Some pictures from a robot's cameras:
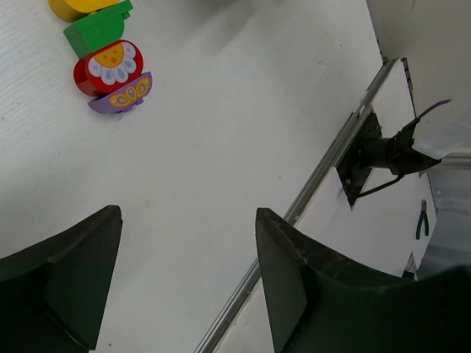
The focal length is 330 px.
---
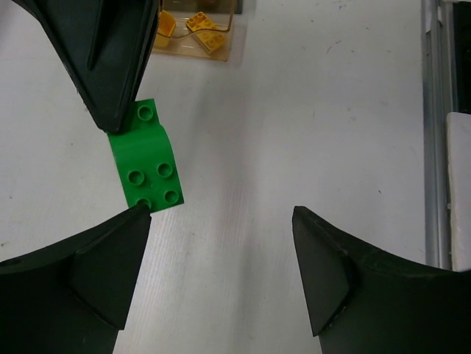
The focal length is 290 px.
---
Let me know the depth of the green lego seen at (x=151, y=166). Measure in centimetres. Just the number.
16.3

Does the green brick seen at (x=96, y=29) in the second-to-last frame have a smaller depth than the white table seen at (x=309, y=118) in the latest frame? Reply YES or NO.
YES

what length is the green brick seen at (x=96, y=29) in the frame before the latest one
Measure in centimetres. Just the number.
6.5

